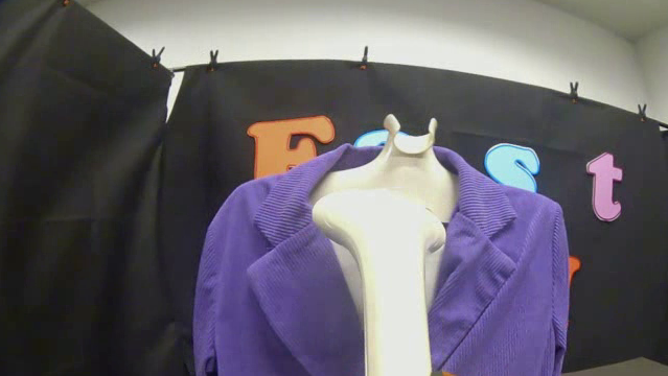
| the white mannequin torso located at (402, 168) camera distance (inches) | 15.4 |
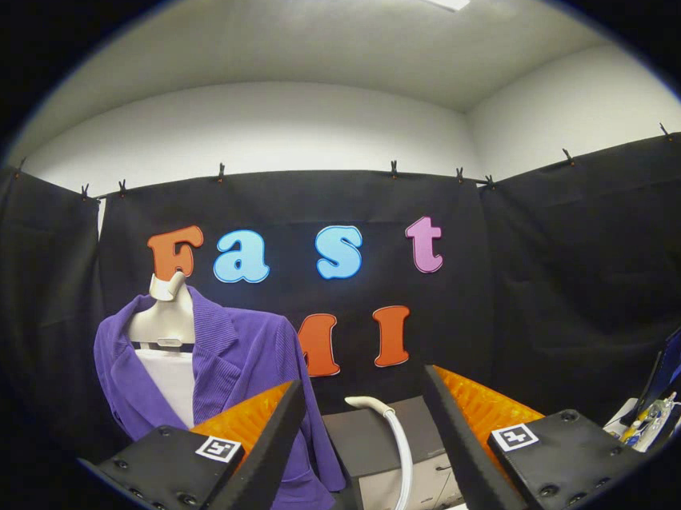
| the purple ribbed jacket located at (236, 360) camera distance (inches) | 14.1 |
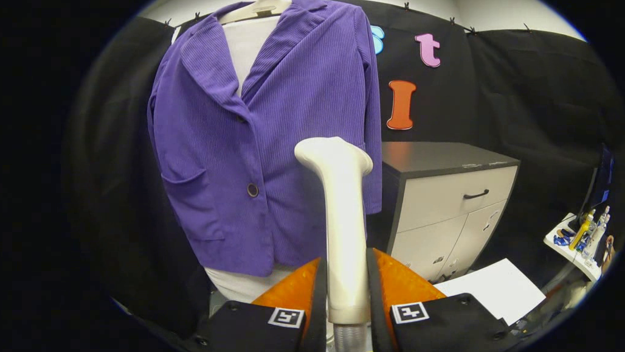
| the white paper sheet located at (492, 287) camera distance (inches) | 15.5 |
